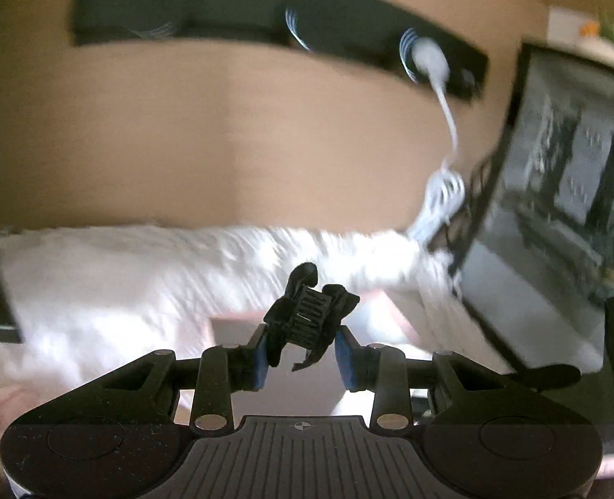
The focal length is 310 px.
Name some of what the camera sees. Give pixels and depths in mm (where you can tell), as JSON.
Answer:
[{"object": "tan wall", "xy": [218, 131], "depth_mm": 281}, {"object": "white cable", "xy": [444, 102]}]

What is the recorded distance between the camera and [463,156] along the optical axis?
41.4 cm

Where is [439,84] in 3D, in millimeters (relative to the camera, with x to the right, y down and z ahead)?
(142, -178, 273)

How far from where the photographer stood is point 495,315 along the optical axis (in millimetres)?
357

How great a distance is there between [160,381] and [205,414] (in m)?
0.019

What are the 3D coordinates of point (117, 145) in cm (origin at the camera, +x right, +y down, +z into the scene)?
(-18.4, -10.3, 24.6)

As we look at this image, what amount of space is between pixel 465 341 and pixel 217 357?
1.204 ft

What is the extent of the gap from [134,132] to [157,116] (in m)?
0.028

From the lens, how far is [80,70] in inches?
7.41

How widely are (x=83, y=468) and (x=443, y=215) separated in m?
0.437

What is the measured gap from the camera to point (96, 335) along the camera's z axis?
233 mm

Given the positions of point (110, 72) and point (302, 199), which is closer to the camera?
point (110, 72)

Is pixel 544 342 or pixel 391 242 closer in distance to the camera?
pixel 544 342

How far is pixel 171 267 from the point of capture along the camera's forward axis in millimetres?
281

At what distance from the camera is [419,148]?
37.6 centimetres

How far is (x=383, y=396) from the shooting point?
0.231 feet

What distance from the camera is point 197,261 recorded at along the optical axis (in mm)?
301
